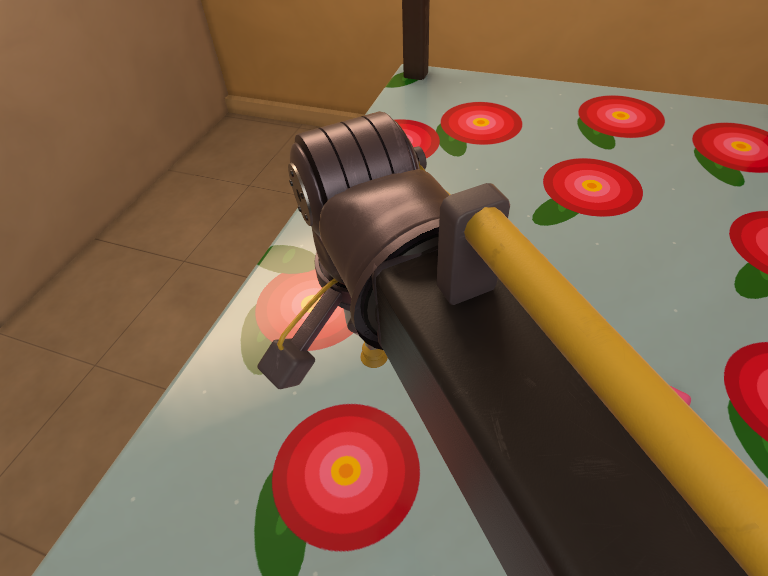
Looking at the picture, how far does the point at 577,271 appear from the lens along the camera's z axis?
80.7 centimetres

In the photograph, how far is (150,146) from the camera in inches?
88.05

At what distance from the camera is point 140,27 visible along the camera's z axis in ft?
6.70

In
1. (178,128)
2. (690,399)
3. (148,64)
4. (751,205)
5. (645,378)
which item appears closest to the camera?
(645,378)

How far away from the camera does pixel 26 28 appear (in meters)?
1.63

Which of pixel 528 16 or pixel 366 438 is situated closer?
pixel 366 438

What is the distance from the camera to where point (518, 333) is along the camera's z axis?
18.8 centimetres

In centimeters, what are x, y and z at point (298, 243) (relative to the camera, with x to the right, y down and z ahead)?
(-15.0, -7.8, 88.3)

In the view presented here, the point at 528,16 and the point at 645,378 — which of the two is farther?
the point at 528,16

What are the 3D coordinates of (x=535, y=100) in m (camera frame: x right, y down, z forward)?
(0.352, -0.436, 1.168)

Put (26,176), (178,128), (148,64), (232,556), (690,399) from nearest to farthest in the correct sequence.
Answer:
1. (232,556)
2. (690,399)
3. (26,176)
4. (148,64)
5. (178,128)

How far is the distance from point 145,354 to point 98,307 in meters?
0.32

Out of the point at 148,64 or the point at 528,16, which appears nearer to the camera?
the point at 528,16

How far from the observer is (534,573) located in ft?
0.51

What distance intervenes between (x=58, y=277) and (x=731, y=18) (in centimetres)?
258.0

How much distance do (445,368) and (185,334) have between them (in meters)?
1.69

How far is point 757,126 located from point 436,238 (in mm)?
1172

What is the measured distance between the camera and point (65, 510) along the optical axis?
1.34m

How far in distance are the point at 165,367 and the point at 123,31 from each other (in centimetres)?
134.8

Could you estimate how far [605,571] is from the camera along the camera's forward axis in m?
0.14

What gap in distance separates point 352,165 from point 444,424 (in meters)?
0.15

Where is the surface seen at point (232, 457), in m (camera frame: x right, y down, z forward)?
(-0.189, 0.212, 0.627)

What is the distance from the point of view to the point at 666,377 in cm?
67.2
